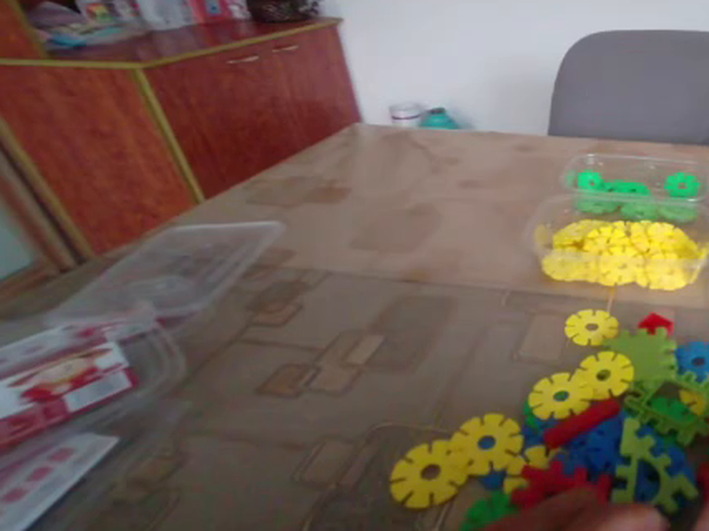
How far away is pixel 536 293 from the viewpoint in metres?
0.450

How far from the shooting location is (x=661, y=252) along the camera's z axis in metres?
0.415

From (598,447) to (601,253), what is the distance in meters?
0.191

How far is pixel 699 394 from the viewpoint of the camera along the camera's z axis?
32.3 cm

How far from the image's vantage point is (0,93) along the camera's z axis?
162.7cm

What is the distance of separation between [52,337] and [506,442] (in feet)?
1.134

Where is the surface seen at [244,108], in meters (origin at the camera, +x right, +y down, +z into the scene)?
(-0.302, -0.560, 1.596)

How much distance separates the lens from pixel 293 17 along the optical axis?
173.8cm

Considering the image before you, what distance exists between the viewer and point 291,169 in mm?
755

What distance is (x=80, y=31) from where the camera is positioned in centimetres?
151.8

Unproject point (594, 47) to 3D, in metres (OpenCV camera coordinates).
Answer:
(0.378, -0.496, 0.798)

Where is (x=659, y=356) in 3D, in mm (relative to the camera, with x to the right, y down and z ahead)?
(192, 90, 342)

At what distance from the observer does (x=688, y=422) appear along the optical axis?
310 millimetres

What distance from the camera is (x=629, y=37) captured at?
2.460 ft
